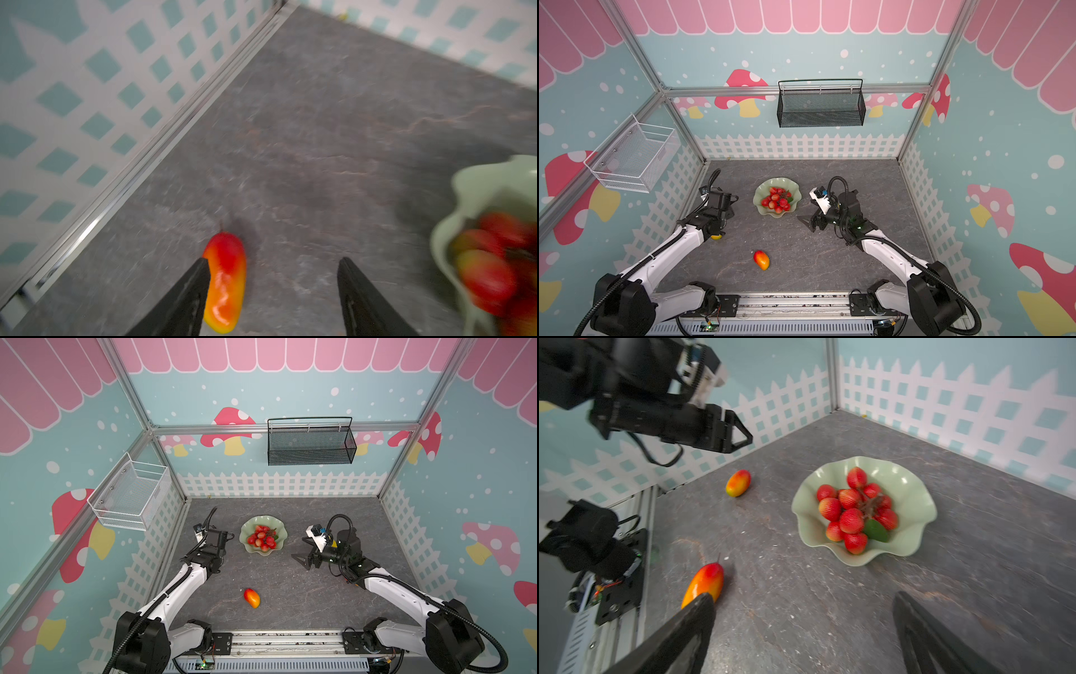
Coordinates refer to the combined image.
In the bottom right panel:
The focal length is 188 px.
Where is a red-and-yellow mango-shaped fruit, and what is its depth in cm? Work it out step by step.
Position in the image: (738, 482)
Edges: (727, 494), (749, 472)
Apparent span = √((749 - 727)² + (494 - 472)²) = 31 px
Physical span ≈ 7.5 cm
Depth = focal length · physical span / apparent span = 188 · 7.5 / 31 = 45.5 cm
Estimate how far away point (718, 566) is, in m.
0.326
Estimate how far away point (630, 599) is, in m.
0.342
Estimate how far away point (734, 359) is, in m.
0.567
